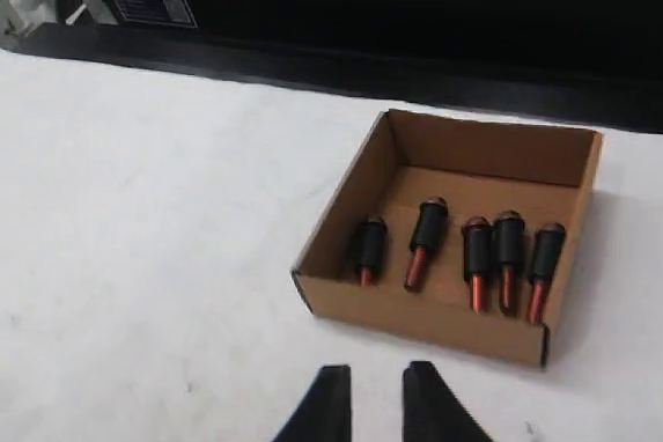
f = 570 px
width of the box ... 6.0 in
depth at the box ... 12.6 in
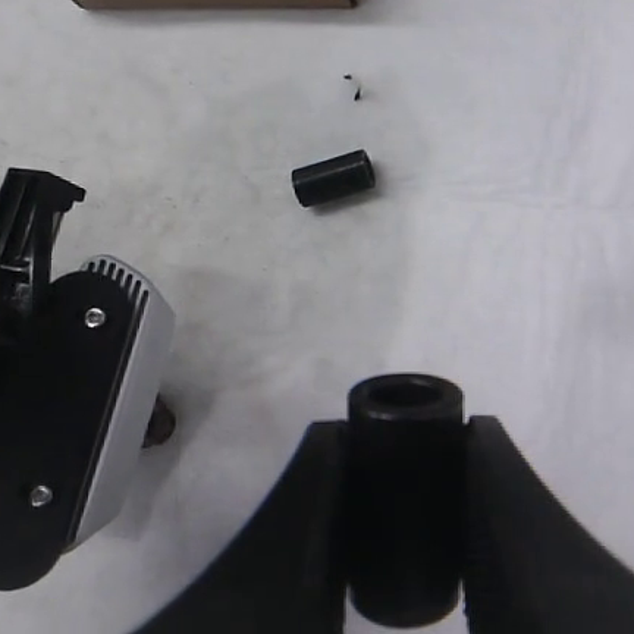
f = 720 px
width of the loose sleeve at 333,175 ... 0.7 in
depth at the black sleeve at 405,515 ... 4.0 in
